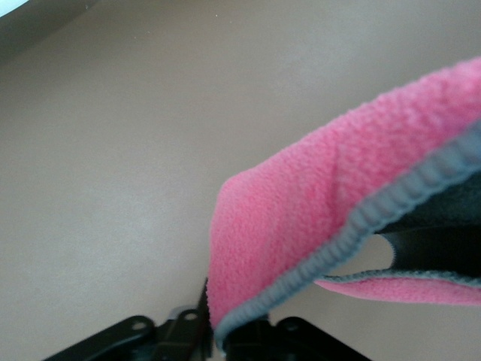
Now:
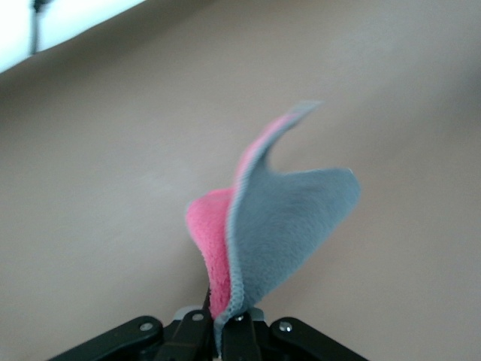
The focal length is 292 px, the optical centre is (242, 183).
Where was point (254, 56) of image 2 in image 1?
[61, 143]
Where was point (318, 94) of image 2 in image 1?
[161, 178]
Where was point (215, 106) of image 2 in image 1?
[3, 224]
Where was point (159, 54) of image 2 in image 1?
out of view
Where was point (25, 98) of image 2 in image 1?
out of view
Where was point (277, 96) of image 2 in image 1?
[100, 192]
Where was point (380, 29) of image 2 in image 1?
[241, 77]
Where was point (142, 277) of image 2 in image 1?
out of view
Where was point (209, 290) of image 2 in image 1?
on the gripper
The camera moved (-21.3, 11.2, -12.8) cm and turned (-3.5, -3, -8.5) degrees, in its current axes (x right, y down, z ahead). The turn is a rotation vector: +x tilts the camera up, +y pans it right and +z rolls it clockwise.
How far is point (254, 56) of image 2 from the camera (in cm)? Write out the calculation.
Same point in image 1: (61, 143)
Lens distortion: small
With the camera's turn undone = (61, 143) rotated by (3.5, 3, 8.5) degrees = (88, 101)
Parallax in x = 88 - 254 = -166 px
Pixels from centre = 88 - 242 = -154 px
Depth = (focal length * move right - pixels from centre * move ahead) / parallax = (292 * (-21.3) - (-154) * (-12.8)) / (-166) = (-6219.6 - 1971.2) / (-166) = -8190.8 / (-166) = 49.3 cm
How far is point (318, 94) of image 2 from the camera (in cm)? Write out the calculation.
Same point in image 1: (161, 178)
Lens distortion: small
With the camera's turn undone = (161, 178) rotated by (3.5, 3, 8.5) degrees = (180, 150)
Parallax in x = 180 - 318 = -138 px
Pixels from centre = 180 - 242 = -62 px
Depth = (focal length * move right - pixels from centre * move ahead) / parallax = (292 * (-21.3) - (-62) * (-12.8)) / (-138) = (-6219.6 - 793.6) / (-138) = -7013.2 / (-138) = 50.8 cm
